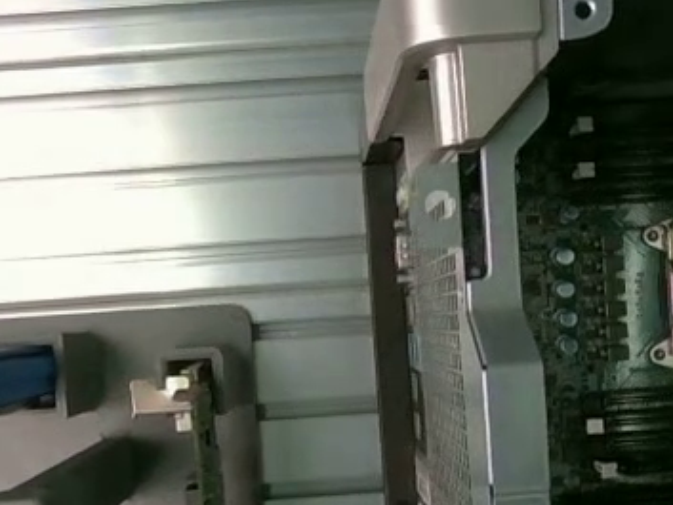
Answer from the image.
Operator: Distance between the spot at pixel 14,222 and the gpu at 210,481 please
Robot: The segment joining the spot at pixel 14,222 and the gpu at 210,481 has a length of 17.1cm.
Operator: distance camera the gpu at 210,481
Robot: The z-distance from the camera to the gpu at 210,481 is 29.2cm.
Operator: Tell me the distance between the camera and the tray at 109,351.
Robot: The tray at 109,351 sits 36.1cm from the camera.
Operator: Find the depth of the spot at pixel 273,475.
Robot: The camera sees the spot at pixel 273,475 at a depth of 36.3cm.
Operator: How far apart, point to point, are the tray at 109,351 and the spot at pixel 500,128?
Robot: The Euclidean distance from the tray at 109,351 to the spot at pixel 500,128 measures 22.6cm.
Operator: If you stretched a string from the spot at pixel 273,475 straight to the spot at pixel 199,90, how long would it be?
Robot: The Euclidean distance from the spot at pixel 273,475 to the spot at pixel 199,90 measures 19.3cm.
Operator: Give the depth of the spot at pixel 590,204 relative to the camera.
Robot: From the look of it, the spot at pixel 590,204 is 35.8cm from the camera.
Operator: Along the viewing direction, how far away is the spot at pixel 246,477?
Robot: The distance between the lens and the spot at pixel 246,477 is 35.8cm.
